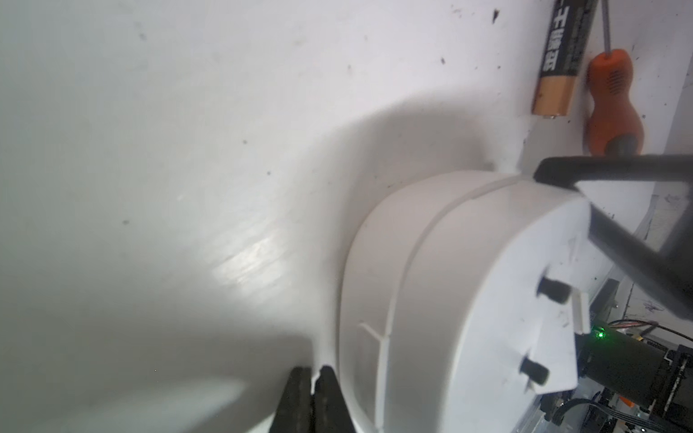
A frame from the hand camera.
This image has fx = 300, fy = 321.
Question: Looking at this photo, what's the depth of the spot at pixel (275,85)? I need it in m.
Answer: The depth is 0.063 meters.

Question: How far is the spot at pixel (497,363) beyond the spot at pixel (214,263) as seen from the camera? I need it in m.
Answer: Around 0.024 meters deeper.

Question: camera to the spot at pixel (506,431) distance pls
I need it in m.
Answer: Maybe 0.117 meters.

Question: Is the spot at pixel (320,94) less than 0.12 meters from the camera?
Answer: Yes.

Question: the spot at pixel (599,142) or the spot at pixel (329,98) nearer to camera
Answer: That's the spot at pixel (329,98).

